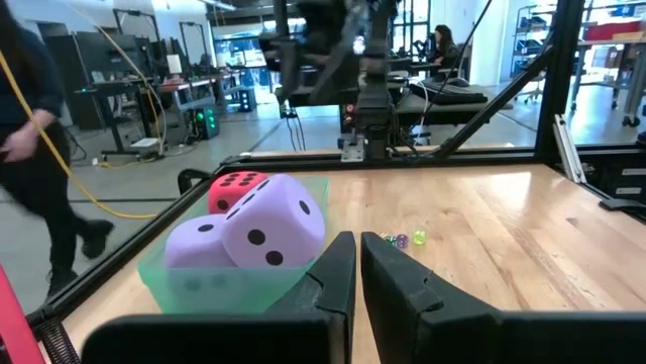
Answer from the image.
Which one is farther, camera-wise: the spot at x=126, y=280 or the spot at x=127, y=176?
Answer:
the spot at x=127, y=176
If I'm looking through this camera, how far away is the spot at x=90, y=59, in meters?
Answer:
~3.74 meters
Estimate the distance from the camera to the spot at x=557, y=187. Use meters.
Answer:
~0.59 meters
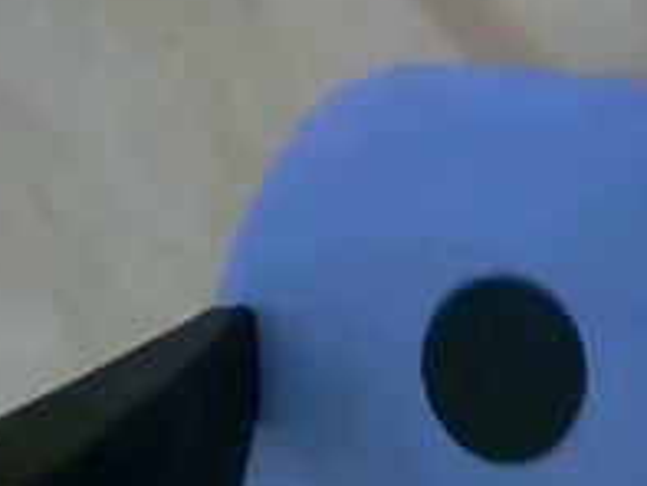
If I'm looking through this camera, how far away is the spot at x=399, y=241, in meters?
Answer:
~0.10 meters
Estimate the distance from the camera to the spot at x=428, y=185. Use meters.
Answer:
~0.10 meters
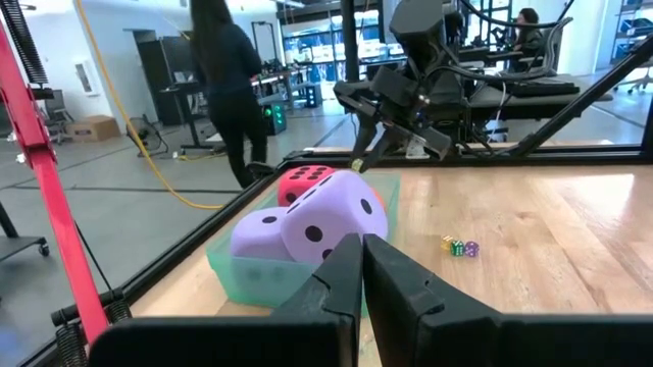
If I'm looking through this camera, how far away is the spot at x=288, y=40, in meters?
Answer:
~4.93 meters
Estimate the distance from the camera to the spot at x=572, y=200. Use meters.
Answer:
~0.51 meters
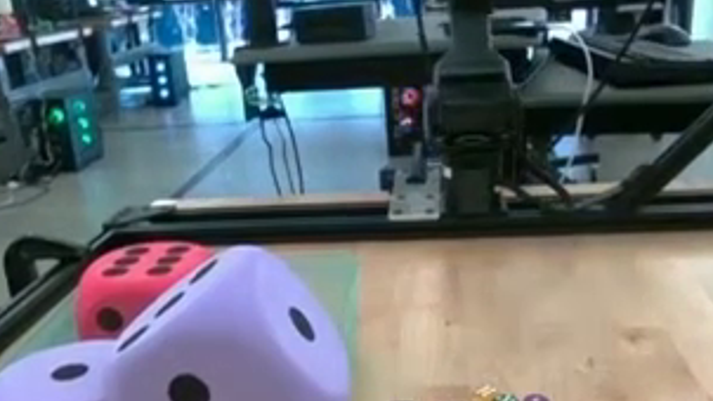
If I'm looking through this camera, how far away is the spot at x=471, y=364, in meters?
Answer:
~0.50 meters
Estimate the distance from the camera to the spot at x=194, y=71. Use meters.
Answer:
~5.06 meters
